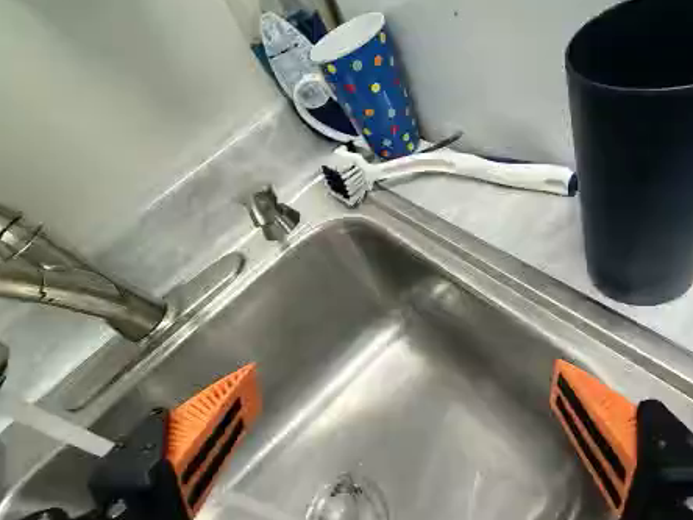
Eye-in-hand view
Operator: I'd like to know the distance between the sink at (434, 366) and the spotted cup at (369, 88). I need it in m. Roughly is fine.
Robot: 0.35 m.
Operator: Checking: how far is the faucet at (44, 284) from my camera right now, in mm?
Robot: 354 mm.
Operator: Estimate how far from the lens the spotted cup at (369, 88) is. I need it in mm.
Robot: 409 mm.
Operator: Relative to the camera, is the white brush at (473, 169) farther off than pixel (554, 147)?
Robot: Yes.
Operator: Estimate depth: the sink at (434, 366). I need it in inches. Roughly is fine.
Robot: 19 in.
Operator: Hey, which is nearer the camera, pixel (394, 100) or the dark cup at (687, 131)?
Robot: The dark cup at (687, 131).
